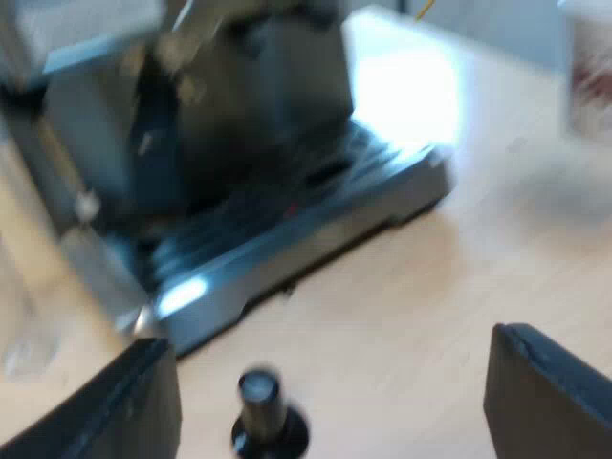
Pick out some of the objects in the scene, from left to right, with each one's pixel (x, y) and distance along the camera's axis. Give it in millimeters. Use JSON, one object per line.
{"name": "clear glass cup", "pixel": [28, 344], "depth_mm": 403}
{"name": "silver espresso machine", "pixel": [190, 161], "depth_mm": 488}
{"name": "black coffee tamper", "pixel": [267, 427], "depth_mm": 337}
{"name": "white red cup", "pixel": [588, 22], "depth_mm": 371}

